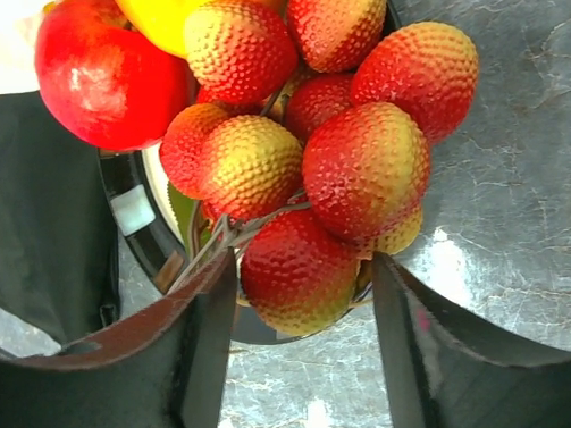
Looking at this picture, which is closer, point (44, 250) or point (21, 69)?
point (21, 69)

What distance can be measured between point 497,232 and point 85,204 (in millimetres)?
271

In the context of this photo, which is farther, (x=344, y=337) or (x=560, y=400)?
(x=344, y=337)

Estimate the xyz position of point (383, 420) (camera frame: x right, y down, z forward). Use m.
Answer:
(0.051, 0.108, 0.232)

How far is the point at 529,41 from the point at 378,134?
0.092 m

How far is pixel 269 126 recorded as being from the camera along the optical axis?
14.2cm

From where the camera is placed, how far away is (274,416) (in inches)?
11.06

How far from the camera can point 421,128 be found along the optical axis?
0.135m

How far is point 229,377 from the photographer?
0.300 metres

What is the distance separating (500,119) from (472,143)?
14 mm

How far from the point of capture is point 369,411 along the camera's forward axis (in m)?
0.236

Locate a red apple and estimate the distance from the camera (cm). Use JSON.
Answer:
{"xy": [102, 69], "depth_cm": 20.6}

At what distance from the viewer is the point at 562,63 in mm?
155

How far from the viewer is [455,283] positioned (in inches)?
7.67

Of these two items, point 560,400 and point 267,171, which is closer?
point 560,400

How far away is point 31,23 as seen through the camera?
220 mm

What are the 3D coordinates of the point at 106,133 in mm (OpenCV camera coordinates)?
(-89, -40, 224)

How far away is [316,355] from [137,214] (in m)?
0.145
